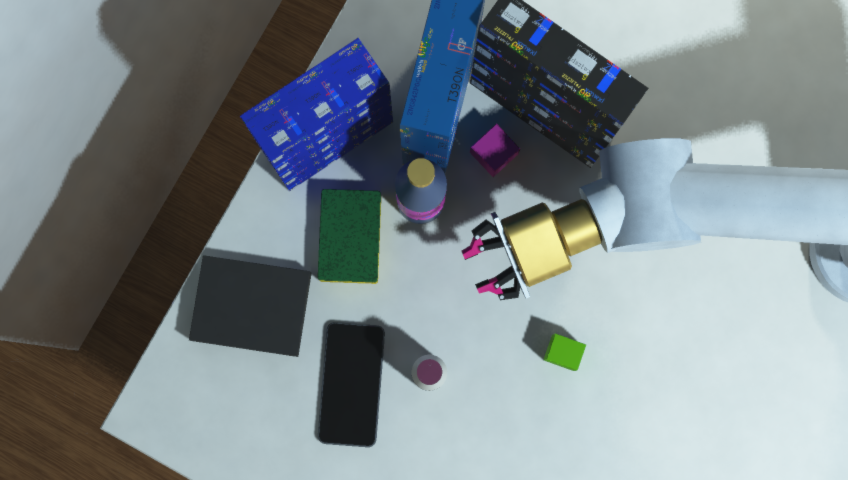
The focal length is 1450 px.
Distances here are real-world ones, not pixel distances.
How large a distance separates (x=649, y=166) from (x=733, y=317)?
0.971 feet

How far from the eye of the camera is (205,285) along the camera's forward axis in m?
1.781

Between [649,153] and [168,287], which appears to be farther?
[168,287]

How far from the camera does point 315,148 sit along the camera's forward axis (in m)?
1.676

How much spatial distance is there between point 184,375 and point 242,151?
40.16 inches

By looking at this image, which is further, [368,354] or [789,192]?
[368,354]

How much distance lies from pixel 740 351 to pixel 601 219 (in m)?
0.311

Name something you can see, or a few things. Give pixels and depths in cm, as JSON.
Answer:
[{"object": "box", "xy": [440, 80], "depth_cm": 155.9}]

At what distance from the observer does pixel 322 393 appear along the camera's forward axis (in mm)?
1786

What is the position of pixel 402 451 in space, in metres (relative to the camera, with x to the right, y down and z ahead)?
(-0.026, 0.260, 1.787)

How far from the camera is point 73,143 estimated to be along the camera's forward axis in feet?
6.723

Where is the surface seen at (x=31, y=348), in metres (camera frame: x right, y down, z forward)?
(-0.733, 0.203, 2.717)

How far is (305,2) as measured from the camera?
9.152 feet

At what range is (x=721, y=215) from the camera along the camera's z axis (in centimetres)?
158.7

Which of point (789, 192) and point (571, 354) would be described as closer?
point (789, 192)

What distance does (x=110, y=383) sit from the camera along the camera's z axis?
2.710 meters

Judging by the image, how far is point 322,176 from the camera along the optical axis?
1.823 metres

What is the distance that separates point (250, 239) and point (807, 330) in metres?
0.702
